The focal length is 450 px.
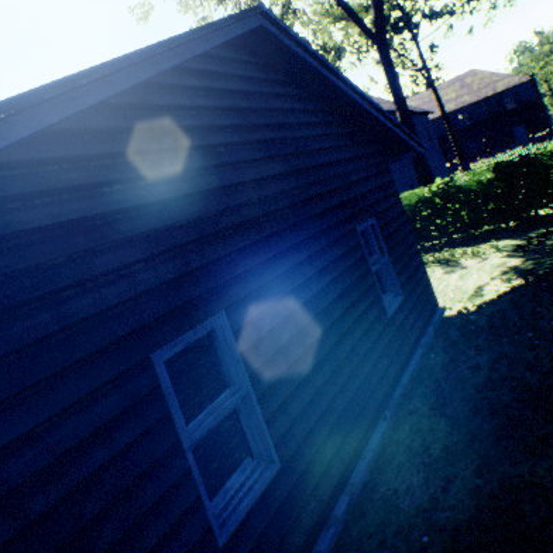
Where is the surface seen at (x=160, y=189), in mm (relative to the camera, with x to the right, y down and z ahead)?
(-1074, -802, 3974)

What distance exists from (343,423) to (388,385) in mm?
1670

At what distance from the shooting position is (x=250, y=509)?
13.6 feet

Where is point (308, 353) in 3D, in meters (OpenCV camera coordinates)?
(0.33, 0.87, 5.54)

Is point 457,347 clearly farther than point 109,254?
Yes

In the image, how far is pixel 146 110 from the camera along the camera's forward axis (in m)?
4.03

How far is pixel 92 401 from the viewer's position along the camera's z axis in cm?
301

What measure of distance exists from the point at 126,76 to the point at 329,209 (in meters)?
4.34

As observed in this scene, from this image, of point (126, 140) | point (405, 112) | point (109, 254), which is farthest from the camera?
point (405, 112)

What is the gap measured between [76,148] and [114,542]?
2764 mm

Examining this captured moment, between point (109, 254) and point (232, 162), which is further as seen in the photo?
point (232, 162)

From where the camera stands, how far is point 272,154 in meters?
5.94

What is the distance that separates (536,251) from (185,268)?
30.5 feet

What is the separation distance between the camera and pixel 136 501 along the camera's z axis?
3166 mm

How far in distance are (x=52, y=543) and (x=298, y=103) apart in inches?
250

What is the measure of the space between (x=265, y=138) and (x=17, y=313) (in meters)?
4.09

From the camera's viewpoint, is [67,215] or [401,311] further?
[401,311]

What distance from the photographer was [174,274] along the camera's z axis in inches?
154

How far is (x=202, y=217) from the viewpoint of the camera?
4.41 m

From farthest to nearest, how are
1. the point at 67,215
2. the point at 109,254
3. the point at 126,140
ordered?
the point at 126,140 → the point at 109,254 → the point at 67,215

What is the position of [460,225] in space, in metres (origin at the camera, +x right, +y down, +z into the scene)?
(5.42, -1.64, 14.48)

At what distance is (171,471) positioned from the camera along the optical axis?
3475mm

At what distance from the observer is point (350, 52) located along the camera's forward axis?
4463 cm
